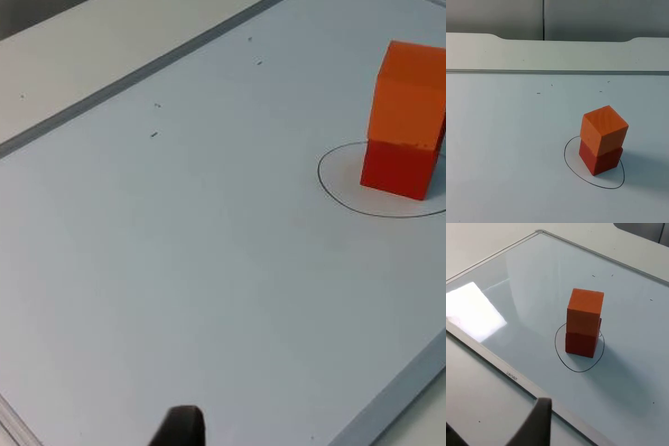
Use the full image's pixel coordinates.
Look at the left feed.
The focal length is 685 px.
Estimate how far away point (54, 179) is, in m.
0.563
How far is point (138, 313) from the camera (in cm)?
46.9
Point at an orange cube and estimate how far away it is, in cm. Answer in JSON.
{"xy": [414, 93], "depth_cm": 46.3}
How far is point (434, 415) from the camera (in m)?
0.414
